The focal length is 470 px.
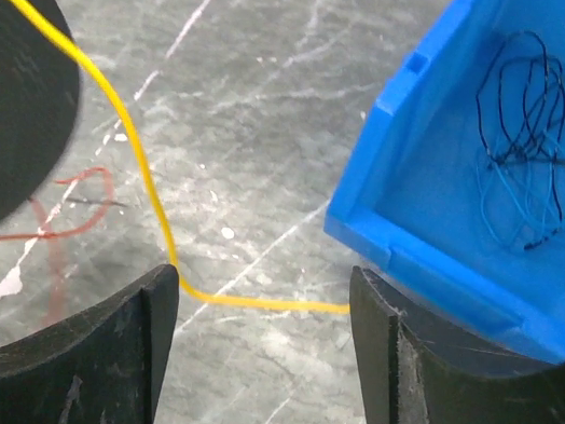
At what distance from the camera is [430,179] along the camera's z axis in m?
0.316

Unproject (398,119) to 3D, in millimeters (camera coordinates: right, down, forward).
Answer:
(56, -44, 225)

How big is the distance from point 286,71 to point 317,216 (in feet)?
0.404

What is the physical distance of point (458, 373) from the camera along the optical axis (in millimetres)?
61

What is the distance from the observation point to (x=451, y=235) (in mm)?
301

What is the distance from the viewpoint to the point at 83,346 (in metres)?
0.082

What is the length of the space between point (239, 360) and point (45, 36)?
8.21 inches

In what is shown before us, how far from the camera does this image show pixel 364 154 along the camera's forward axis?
0.747 ft

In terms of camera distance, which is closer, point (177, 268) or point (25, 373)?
point (25, 373)

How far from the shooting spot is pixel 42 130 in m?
0.130

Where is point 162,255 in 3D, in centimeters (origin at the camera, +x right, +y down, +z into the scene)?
(-7.9, 2.8, 30.7)

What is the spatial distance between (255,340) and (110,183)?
0.151 meters

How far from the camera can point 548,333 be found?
224 mm

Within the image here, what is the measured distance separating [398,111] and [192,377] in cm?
19.0

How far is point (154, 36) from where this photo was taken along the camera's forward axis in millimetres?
382

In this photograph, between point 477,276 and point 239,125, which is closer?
point 477,276

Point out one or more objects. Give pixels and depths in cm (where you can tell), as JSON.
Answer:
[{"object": "table", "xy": [247, 94], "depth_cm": 35.6}, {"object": "loose red strand", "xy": [105, 207]}, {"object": "blue bin", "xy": [419, 235]}]

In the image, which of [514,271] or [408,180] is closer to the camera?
[514,271]
